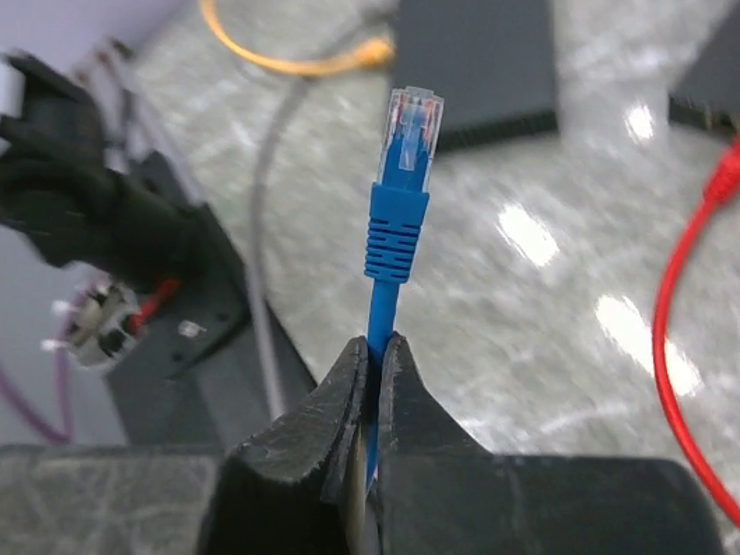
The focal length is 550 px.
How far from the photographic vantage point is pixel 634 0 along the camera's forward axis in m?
0.320

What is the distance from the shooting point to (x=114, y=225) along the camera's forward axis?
1.100ft

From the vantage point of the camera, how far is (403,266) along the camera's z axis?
129mm

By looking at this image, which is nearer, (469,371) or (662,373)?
(662,373)

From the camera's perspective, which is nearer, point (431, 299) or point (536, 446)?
point (536, 446)

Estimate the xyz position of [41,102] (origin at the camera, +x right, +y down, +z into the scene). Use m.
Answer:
(-0.173, -0.092, 0.297)

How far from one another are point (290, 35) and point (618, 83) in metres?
0.270

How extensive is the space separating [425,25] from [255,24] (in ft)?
0.640

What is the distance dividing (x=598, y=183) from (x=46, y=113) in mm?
293

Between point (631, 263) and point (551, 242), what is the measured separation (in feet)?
0.136

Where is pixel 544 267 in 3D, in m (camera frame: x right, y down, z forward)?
(0.091, -0.005, 0.284)

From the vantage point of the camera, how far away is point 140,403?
36.7cm

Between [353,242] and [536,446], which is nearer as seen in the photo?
[536,446]

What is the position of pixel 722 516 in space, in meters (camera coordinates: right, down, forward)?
(0.141, 0.096, 0.210)

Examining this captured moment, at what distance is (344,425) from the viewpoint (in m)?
0.088

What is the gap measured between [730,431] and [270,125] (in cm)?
35.3

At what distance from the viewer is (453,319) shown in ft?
0.971

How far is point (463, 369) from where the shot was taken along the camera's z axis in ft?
0.927

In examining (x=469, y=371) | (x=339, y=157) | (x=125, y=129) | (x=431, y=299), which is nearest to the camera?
(x=469, y=371)

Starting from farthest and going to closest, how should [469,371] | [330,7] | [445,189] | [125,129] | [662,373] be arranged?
[125,129] → [330,7] → [445,189] → [469,371] → [662,373]

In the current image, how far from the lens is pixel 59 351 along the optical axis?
0.424m

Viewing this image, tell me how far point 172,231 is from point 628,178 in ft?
0.934

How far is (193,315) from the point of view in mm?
368
